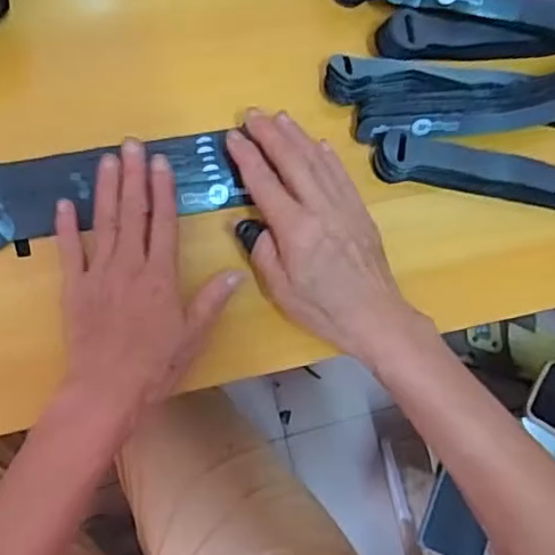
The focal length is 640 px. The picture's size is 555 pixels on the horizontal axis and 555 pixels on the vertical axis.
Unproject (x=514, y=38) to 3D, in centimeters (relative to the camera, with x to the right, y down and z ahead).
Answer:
(15.8, -15.9, 46.3)

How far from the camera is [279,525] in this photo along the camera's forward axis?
0.494 metres

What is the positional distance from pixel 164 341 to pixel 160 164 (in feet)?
0.385

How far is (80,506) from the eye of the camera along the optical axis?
1.014ft

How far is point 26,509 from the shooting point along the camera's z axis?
0.292m

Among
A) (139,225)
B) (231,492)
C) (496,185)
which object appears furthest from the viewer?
(231,492)

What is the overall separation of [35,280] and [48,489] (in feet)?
0.476

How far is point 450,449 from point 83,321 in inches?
8.56

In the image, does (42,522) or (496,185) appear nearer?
(42,522)

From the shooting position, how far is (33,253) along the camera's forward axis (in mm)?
396

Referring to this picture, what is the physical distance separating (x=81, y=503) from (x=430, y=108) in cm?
33.0

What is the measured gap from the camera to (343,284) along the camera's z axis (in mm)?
372

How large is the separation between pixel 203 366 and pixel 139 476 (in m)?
0.159

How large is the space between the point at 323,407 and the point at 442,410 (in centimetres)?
55.3

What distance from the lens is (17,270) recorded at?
0.392 metres

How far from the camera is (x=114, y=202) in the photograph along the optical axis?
1.284ft

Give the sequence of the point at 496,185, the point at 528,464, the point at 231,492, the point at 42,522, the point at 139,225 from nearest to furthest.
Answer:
1. the point at 42,522
2. the point at 528,464
3. the point at 139,225
4. the point at 496,185
5. the point at 231,492

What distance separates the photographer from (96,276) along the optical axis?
1.223 ft

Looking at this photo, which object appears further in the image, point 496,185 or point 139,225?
point 496,185

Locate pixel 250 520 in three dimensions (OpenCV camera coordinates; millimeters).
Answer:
(-23, 194, 493)

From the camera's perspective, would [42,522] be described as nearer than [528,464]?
Yes

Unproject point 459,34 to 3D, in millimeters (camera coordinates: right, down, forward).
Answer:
(120, -161, 459)

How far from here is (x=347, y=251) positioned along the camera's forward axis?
37.9 centimetres
